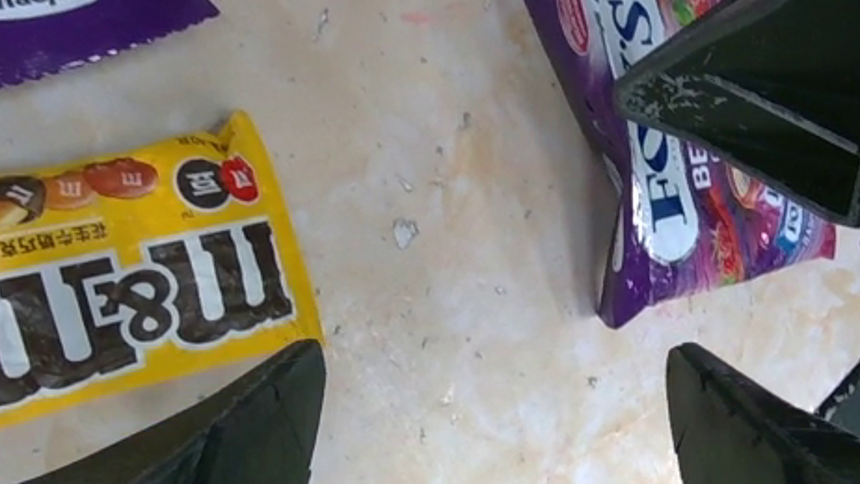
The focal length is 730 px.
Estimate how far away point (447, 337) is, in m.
0.23
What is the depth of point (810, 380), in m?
0.34
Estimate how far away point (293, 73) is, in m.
0.20
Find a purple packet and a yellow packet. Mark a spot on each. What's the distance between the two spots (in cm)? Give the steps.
Purple packet: at (698, 226), depth ≈ 25.0 cm
Yellow packet: at (58, 287), depth ≈ 14.7 cm
Offset in the image plane ≈ 16.1 cm
Depth offset = 25.0 − 14.7 = 10.3 cm
Straight-line distance = √(offset in the image plane² + depth offset²) = √(16.1² + 10.3²) = 19.1 cm
